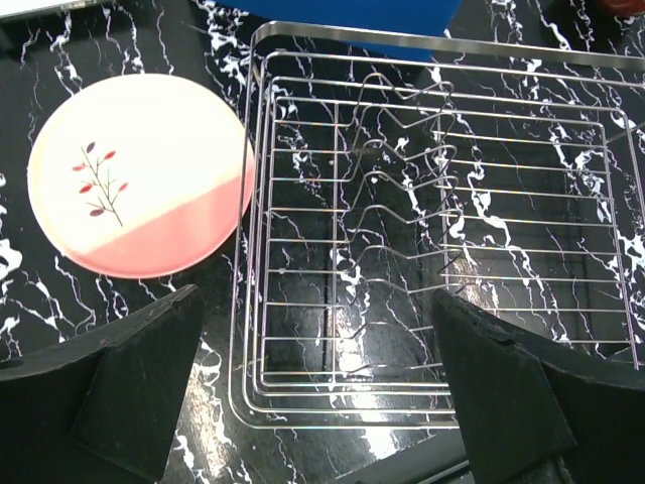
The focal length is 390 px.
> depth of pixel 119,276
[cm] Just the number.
35.4
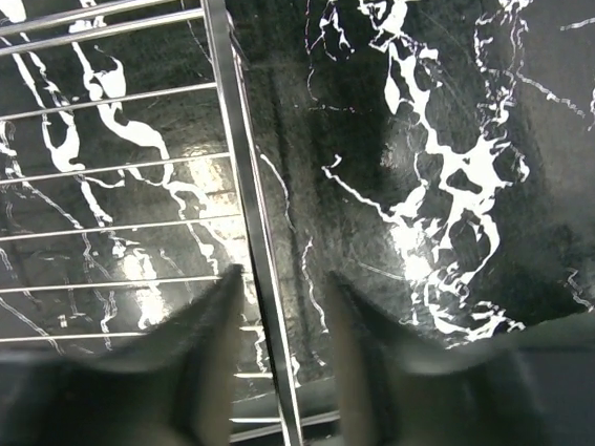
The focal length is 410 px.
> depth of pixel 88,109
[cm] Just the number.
21.1
